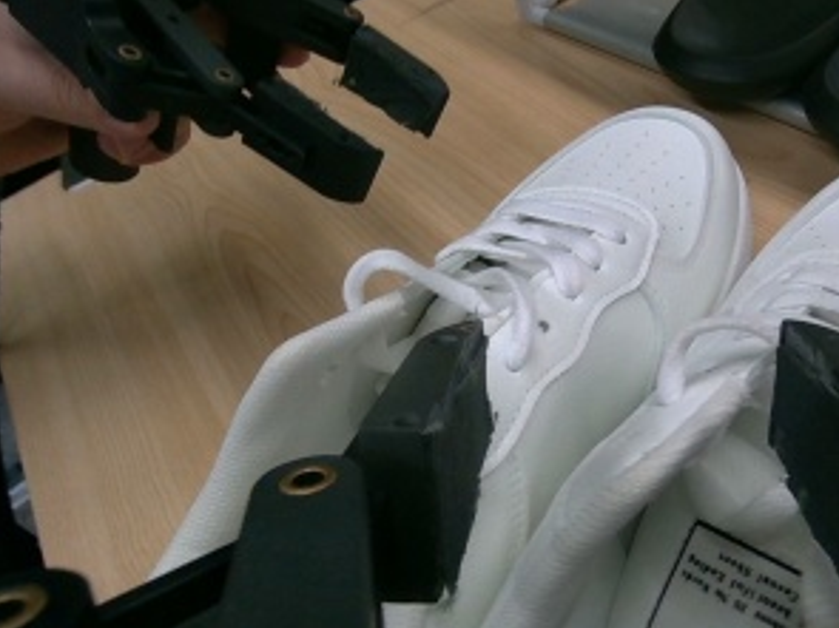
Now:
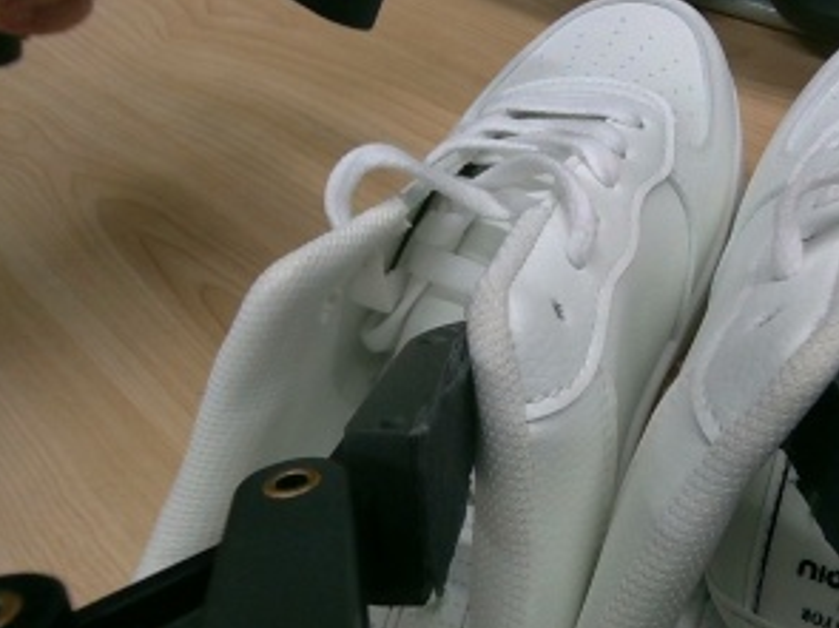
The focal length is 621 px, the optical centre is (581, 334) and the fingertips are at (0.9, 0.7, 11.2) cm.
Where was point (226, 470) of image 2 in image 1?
[239, 486]
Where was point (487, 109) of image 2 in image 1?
[505, 210]
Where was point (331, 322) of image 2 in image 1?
[331, 384]
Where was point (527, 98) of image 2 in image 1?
[538, 204]
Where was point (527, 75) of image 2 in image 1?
[550, 179]
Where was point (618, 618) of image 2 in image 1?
out of view
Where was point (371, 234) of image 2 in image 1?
[367, 322]
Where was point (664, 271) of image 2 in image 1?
[616, 371]
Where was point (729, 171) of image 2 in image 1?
[717, 278]
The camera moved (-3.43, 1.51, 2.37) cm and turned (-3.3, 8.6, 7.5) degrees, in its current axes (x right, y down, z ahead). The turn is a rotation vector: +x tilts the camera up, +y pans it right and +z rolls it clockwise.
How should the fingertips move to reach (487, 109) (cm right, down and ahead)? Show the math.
In image 1: (505, 210)
Lens distortion: small
With the camera's turn undone = (505, 210) rotated by (3.3, -8.6, -7.5) degrees = (388, 185)
Parallax in x = 388 − 487 = -99 px
Pixels from centre = 388 − 581 = -193 px
Depth = (focal length × move right − pixels from centre × move ahead) / parallax = (621 × (-3.43) − (-193) × 2.37) / (-99) = (-2130.03 − (-457.41)) / (-99) = -1672.62 / (-99) = 16.9 cm
Right of the camera = (x − centre x) × depth / focal length = (487 − 581) × 16.9 / 621 = -2.6 cm
Down from the camera = (y − centre y) × depth / focal length = (109 − 334) × 16.9 / 621 = -6.1 cm
Offset = (right, down, depth) − fingertips = (-2.6, -6.1, 16.9) − (0.9, 0.7, 11.2) = (-3.5, -6.8, 5.7) cm
If I closed now, would that point be between the fingertips? no
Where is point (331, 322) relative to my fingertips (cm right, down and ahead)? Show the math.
In image 1: (331, 384)
Lens distortion: small
With the camera's turn undone = (331, 384) rotated by (3.3, -8.6, -7.5) degrees = (224, 391)
Parallax in x = 224 − 331 = -107 px
Pixels from centre = 224 − 581 = -357 px
Depth = (focal length × move right − pixels from centre × move ahead) / parallax = (621 × (-3.43) − (-357) × 2.37) / (-107) = (-2130.03 − (-846.09)) / (-107) = -1283.94 / (-107) = 12.0 cm
Right of the camera = (x − centre x) × depth / focal length = (331 − 581) × 12.0 / 621 = -4.8 cm
Down from the camera = (y − centre y) × depth / focal length = (322 − 334) × 12.0 / 621 = -0.2 cm
Offset = (right, down, depth) − fingertips = (-4.8, -0.2, 12.0) − (0.9, 0.7, 11.2) = (-5.7, -0.9, 0.8) cm
If I closed now, would that point be between the fingertips? no
